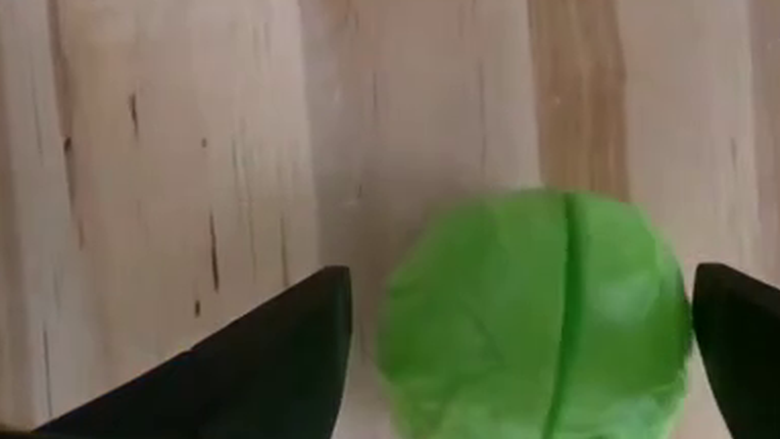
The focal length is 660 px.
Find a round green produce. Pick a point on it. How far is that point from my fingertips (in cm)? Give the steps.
Where the fingertips would meet: pixel (530, 292), depth ≈ 10.9 cm
Round green produce: pixel (533, 342), depth ≈ 9.3 cm
Ahead = object depth − fingertip depth = 9.3 − 10.9 = -1.6 cm
Right of the fingertips ≈ -0.1 cm
Down from the fingertips ≈ 0.4 cm
Distance = √(ahead² + right² + down²) = √((-1.6)² + (-0.1)² + 0.4²) = 1.7 cm
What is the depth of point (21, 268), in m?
0.126
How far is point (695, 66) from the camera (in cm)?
13.5
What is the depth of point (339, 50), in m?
0.129
